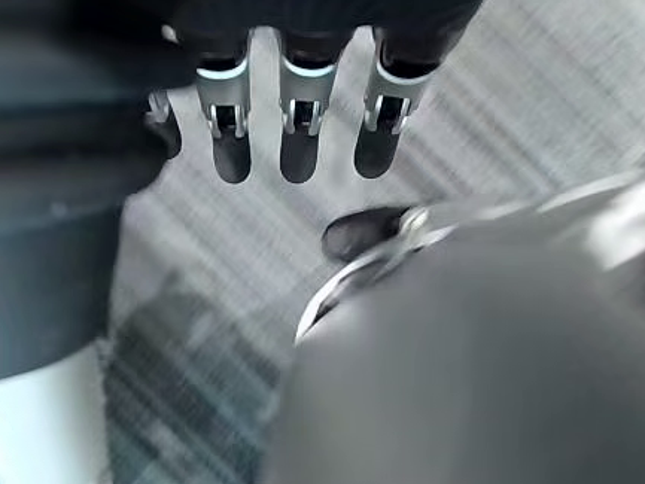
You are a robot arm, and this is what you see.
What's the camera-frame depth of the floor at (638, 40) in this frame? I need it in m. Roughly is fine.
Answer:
Looks like 0.60 m.
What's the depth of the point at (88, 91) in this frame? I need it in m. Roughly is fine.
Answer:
Looks like 0.05 m.
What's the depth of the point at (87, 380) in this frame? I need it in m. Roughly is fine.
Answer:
Looks like 0.08 m.
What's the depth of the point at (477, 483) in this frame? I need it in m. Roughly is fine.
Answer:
Looks like 0.09 m.
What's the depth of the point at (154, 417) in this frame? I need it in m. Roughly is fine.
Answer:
Looks like 0.60 m.
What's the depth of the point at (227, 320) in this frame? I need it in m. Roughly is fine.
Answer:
Looks like 0.60 m.
